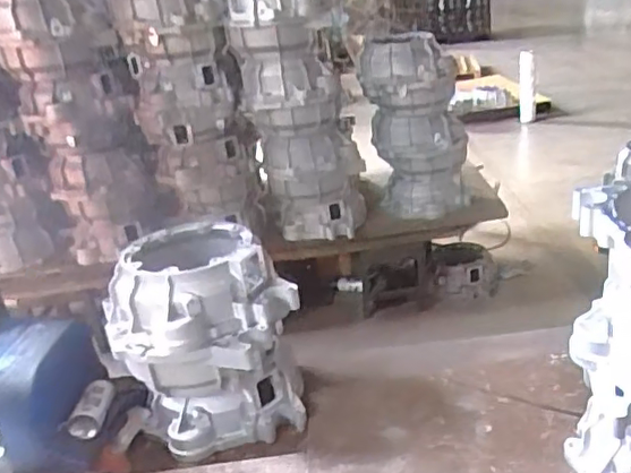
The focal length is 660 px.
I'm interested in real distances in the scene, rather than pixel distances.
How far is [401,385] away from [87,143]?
1.46 m

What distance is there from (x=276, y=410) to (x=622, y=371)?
2.373 feet

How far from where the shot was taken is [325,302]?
283.5cm

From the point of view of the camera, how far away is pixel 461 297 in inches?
105.88

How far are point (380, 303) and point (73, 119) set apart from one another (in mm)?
1306

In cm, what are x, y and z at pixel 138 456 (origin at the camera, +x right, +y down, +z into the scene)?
(-35.4, 45.1, 138.6)

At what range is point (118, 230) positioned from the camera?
2.46 m

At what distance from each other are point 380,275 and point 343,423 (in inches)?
58.71

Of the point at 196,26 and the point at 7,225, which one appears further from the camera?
the point at 7,225

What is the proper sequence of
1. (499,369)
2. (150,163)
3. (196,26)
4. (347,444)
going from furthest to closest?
(150,163) > (196,26) > (499,369) > (347,444)

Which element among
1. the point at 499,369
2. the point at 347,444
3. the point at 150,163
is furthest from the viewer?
the point at 150,163

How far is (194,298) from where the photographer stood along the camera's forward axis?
1.26 metres

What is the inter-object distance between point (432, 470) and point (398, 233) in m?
1.36

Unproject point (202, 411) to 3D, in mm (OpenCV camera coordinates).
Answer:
(-222, 352, 1348)

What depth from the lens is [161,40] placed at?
225.3 centimetres

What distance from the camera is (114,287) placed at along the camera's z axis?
4.325ft

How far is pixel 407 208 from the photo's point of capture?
2.46m

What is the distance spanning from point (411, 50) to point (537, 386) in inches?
53.17

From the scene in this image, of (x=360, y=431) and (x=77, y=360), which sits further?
(x=77, y=360)

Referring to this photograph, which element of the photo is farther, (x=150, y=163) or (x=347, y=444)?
(x=150, y=163)

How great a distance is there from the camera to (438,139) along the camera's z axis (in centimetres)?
241.1

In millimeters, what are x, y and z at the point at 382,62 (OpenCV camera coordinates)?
(239, -602, 2322)

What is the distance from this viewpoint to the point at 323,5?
7.151 feet
